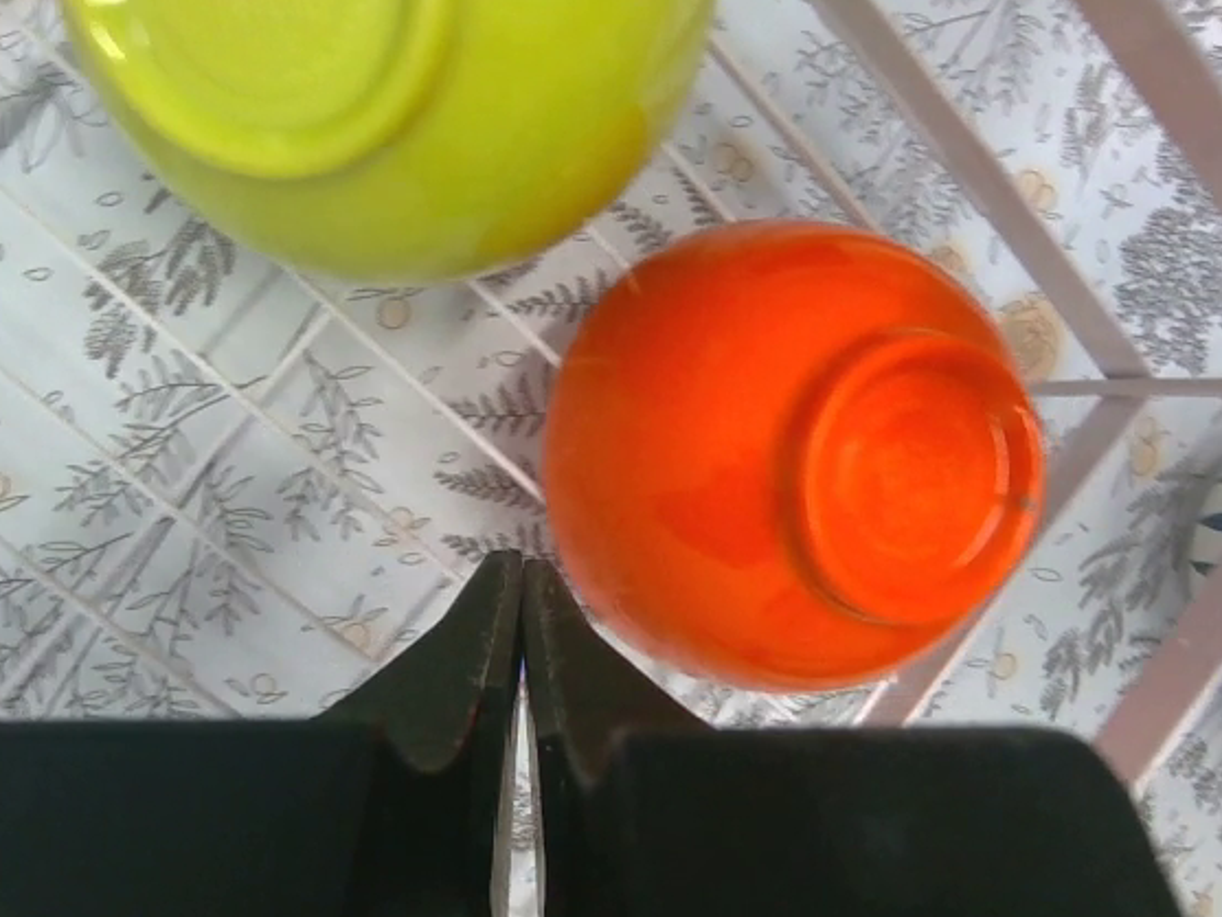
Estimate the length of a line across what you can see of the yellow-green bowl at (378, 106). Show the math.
Actual size ~ 8.8 cm
Opposite edges: (110, 108), (676, 108)
Size in the image = 676 - 110 = 566 px
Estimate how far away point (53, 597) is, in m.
0.213
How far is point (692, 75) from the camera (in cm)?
14.8
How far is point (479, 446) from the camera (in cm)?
23.8
